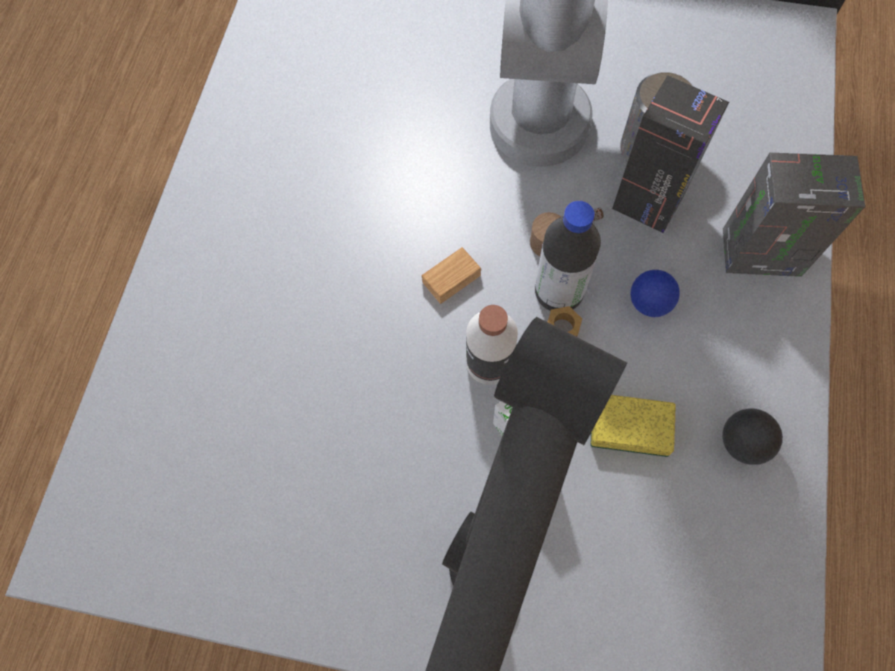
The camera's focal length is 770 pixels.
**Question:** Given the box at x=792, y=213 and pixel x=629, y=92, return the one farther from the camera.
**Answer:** Pixel x=629, y=92 is farther.

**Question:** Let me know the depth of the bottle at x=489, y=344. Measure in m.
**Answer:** The depth is 0.804 m.

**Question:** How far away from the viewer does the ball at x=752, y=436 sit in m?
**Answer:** I'd estimate 0.812 m.

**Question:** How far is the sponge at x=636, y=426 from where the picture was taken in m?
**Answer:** 0.854 m.

